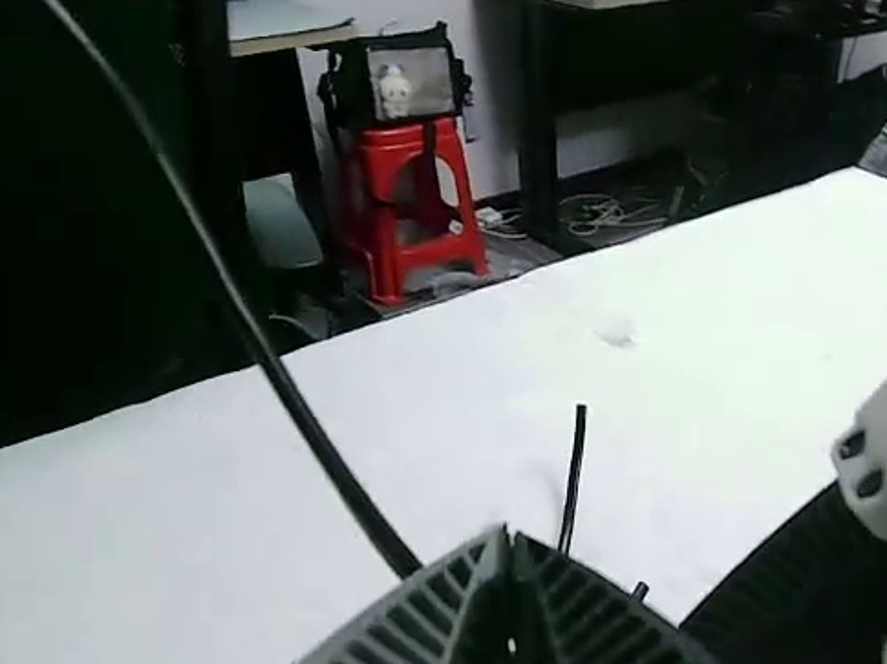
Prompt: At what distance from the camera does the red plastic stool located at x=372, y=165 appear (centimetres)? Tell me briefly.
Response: The red plastic stool located at x=372, y=165 sits about 185.6 cm away.

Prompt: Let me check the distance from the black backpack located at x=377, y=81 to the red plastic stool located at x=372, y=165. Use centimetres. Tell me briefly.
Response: Around 17.9 cm, point to point.

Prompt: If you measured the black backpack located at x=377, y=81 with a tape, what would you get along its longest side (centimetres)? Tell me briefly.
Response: It comes to about 33.4 cm.

